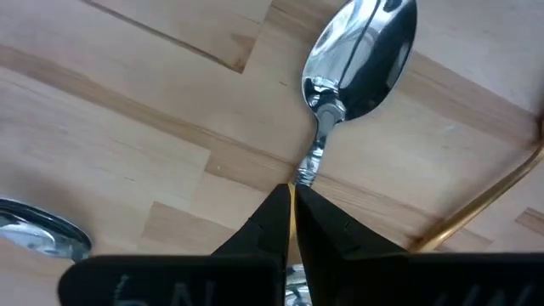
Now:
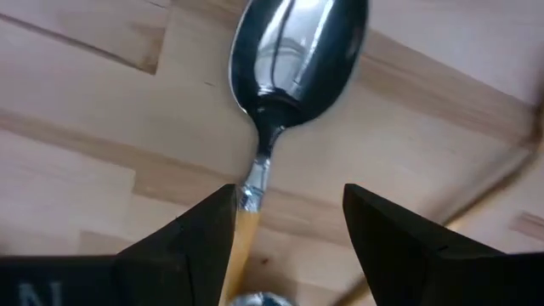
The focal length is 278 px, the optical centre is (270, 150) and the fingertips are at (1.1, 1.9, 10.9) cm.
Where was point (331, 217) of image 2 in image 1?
[364, 202]
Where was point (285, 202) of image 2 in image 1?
[328, 186]
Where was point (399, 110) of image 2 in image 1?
[427, 113]
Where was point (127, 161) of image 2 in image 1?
[206, 143]
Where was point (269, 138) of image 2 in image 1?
[325, 130]
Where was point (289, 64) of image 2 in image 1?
[350, 70]
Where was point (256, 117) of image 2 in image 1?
[317, 112]
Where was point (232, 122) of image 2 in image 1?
[296, 116]
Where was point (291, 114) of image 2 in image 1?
[345, 111]
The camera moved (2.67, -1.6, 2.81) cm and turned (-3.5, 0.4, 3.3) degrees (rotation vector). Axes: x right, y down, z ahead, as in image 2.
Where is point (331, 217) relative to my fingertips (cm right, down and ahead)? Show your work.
In image 1: (364, 202)
Lens distortion: small
Without the rotation = (364, 202) rotated by (3.5, -0.4, -3.3) degrees = (363, 179)
Parallax in y = 179 − 217 = -38 px
Pixels from centre = 179 − 150 = 29 px
Depth = (focal length × move down − pixels from centre × move ahead) ÷ parallax = (278 × (-1.6) − 29 × 2.81) ÷ (-38) = (-444.8 − 81.49) ÷ (-38) = -526.29 ÷ (-38) = 13.8 cm
Right of the camera = (x − centre x) × depth ÷ focal length = (331 − 270) × 13.8 ÷ 278 = 3.0 cm
Down from the camera = (y − centre y) × depth ÷ focal length = (217 − 150) × 13.8 ÷ 278 = 3.3 cm
From the fingertips = (right, down, depth) − fingertips = (3.0, 3.3, 13.8) − (1.1, 1.9, 10.9) = (1.9, 1.4, 2.9) cm
Between the fingers? no
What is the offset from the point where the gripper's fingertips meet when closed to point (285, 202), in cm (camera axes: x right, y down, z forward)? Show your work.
In image 1: (328, 186)
Lens distortion: small
Without the rotation = (328, 186) rotated by (3.5, -0.4, -3.3) degrees = (327, 166)
Parallax in x = 327 − 285 = 42 px
Pixels from centre = 327 − 270 = 57 px
Depth = (focal length × move right − pixels from centre × move ahead) ÷ parallax = (278 × 2.67 − 57 × 2.81) ÷ 42 = (742.26 − 160.17) ÷ 42 = 582.09 ÷ 42 = 13.9 cm
Right of the camera = (x − centre x) × depth ÷ focal length = (285 − 270) × 13.9 ÷ 278 = 0.8 cm
Down from the camera = (y − centre y) × depth ÷ focal length = (202 − 150) × 13.9 ÷ 278 = 2.6 cm
From the fingertips = (right, down, depth) − fingertips = (0.8, 2.6, 13.9) − (1.1, 1.9, 10.9) = (-0.3, 0.7, 3.0) cm
Between the fingers? no
